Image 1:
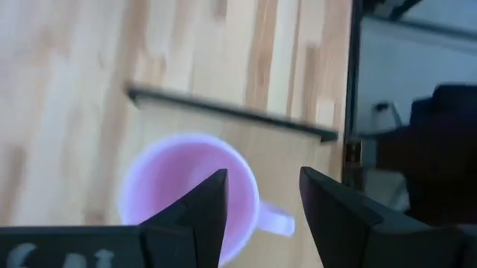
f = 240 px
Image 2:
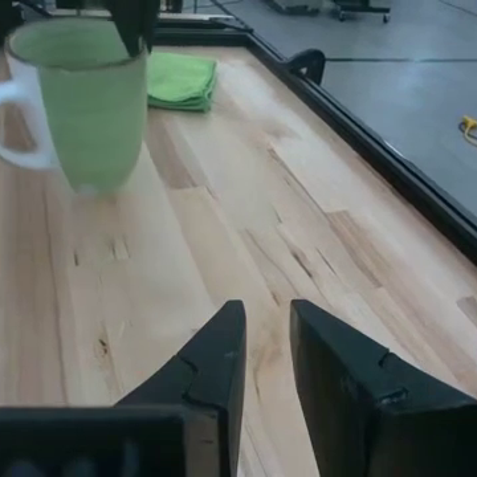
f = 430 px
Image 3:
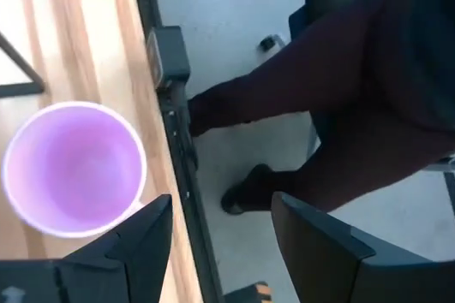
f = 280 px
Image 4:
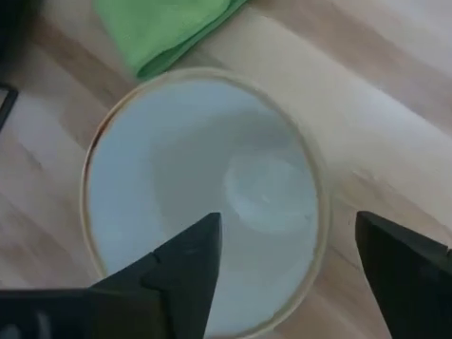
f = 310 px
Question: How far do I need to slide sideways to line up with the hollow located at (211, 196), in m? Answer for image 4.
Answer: left 0.043 meters

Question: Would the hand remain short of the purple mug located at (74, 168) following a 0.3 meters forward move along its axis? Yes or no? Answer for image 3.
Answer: no

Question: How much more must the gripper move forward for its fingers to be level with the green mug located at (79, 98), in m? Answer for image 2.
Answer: about 0.175 meters

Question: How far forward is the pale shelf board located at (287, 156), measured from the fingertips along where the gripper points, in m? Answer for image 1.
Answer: about 0.274 meters

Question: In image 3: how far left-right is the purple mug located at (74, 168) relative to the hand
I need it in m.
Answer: left 0.121 meters

